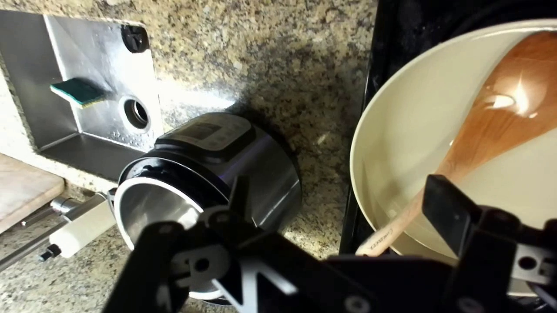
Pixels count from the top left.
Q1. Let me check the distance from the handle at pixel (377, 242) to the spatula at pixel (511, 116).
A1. 19cm

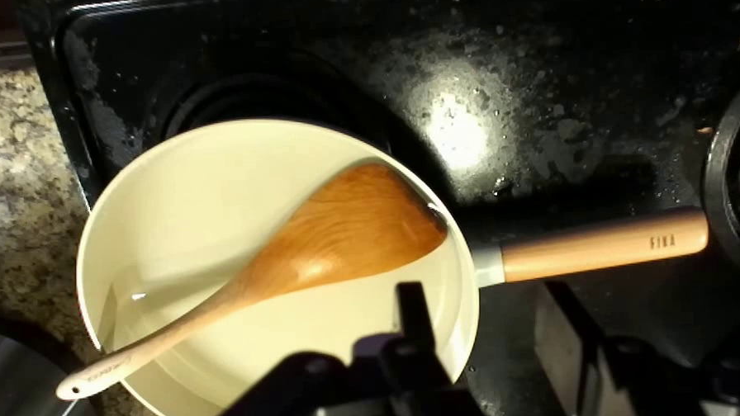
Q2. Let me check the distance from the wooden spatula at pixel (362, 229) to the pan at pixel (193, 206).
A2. 13cm

